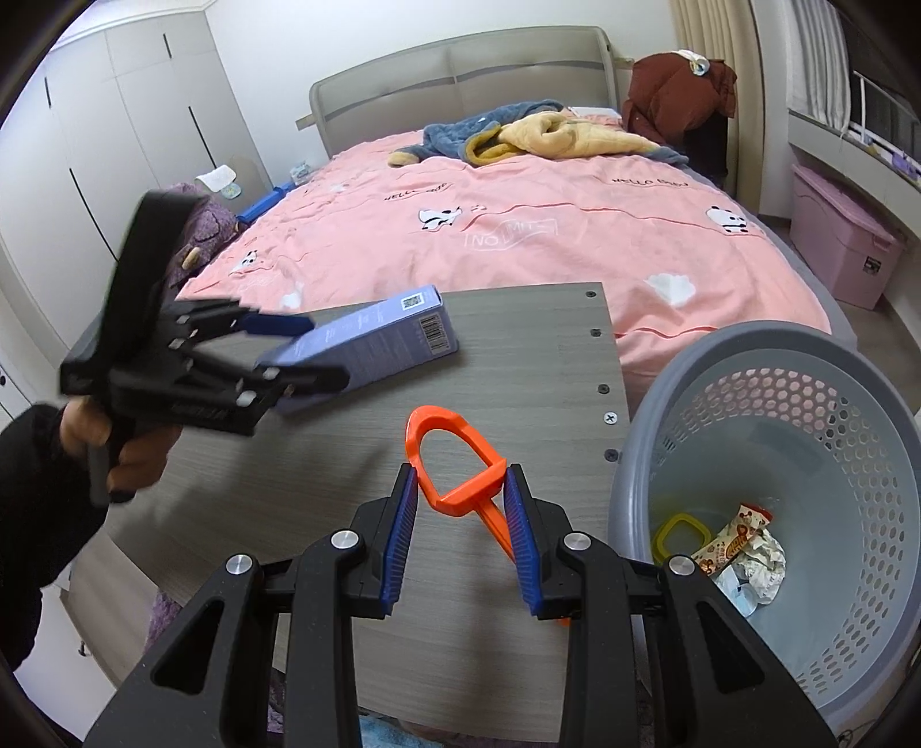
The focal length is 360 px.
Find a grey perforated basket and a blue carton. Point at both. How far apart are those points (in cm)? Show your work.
Grey perforated basket: at (720, 440), depth: about 24.0 cm
Blue carton: at (391, 336), depth: about 23.3 cm
Difference across the image: about 28.0 cm
Depth difference = 24.0 - 23.3 = 0.7 cm
Straight-line distance = sqrt(difference across the image^2 + depth difference^2) = sqrt(28.0^2 + 0.7^2) = 28.0 cm
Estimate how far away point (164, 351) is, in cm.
13.4
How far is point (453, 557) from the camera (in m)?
0.16
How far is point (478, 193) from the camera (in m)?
0.59
